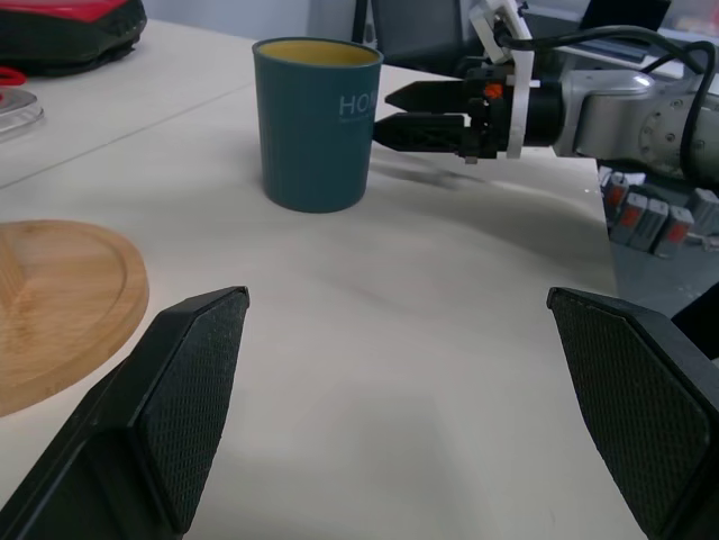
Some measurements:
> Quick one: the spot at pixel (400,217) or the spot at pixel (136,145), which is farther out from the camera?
That would be the spot at pixel (136,145).
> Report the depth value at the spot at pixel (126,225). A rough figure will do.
Somewhere near 261 millimeters.
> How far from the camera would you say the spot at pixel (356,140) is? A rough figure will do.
273 millimeters or so.
